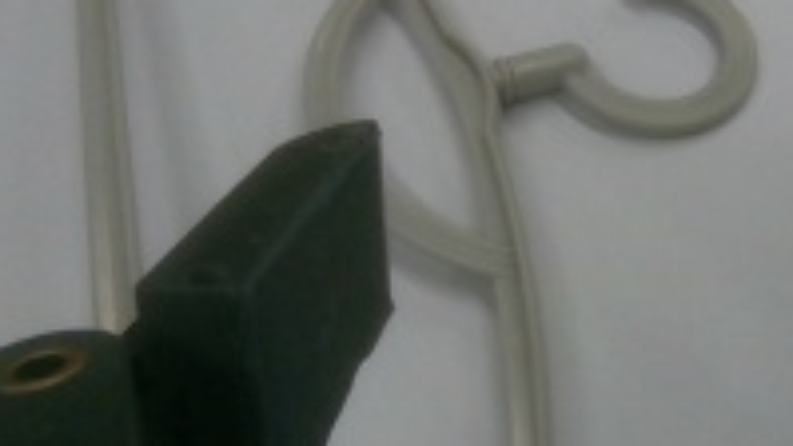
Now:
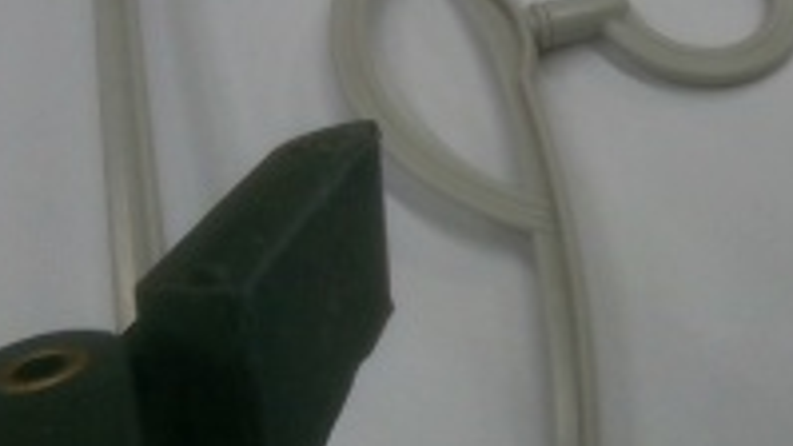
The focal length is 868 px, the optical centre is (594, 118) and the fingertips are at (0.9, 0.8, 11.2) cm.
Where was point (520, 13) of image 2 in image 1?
[484, 68]
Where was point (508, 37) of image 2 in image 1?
[473, 91]
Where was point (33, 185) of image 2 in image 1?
[18, 227]
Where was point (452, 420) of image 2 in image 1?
out of view
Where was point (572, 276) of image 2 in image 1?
[531, 318]
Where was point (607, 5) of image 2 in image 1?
[567, 60]
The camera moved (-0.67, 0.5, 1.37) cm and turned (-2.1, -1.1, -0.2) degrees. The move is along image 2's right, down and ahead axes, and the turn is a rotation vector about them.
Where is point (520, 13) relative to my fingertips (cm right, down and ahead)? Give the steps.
Same point in image 1: (484, 68)
Lens distortion: small
With the camera's turn undone = (484, 68) rotated by (2.1, 1.1, 0.2) degrees = (501, 36)
Disparity in y = 36 − 13 = 23 px
Pixels from centre = 36 − 118 = -82 px
Depth = (focal length × move down − pixels from centre × move ahead) ÷ disparity = (868 × 0.5 − (-82) × 1.37) ÷ 23 = (434 − (-112.34)) ÷ 23 = 546.34 ÷ 23 = 23.8 cm
Right of the camera = (x − centre x) × depth ÷ focal length = (520 − 594) × 23.8 ÷ 868 = -2.0 cm
Down from the camera = (y − centre y) × depth ÷ focal length = (13 − 118) × 23.8 ÷ 868 = -2.9 cm
From the fingertips = (right, down, depth) − fingertips = (-2.0, -2.9, 23.8) − (0.9, 0.8, 11.2) = (-2.9, -3.7, 12.6) cm
Is that point where the fingertips would close? no
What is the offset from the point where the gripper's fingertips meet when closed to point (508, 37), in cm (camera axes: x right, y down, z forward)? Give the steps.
Same point in image 1: (473, 91)
Lens distortion: small
With the camera's turn undone = (473, 91) rotated by (2.1, 1.1, 0.2) degrees = (490, 59)
Disparity in y = 59 − 37 = 22 px
Pixels from centre = 59 − 118 = -59 px
Depth = (focal length × move down − pixels from centre × move ahead) ÷ disparity = (868 × 0.5 − (-59) × 1.37) ÷ 22 = (434 − (-80.83)) ÷ 22 = 514.83 ÷ 22 = 23.4 cm
Right of the camera = (x − centre x) × depth ÷ focal length = (508 − 594) × 23.4 ÷ 868 = -2.3 cm
Down from the camera = (y − centre y) × depth ÷ focal length = (37 − 118) × 23.4 ÷ 868 = -2.2 cm
From the fingertips = (right, down, depth) − fingertips = (-2.3, -2.2, 23.4) − (0.9, 0.8, 11.2) = (-3.2, -3.0, 12.2) cm
Is that point where the fingertips would close? no
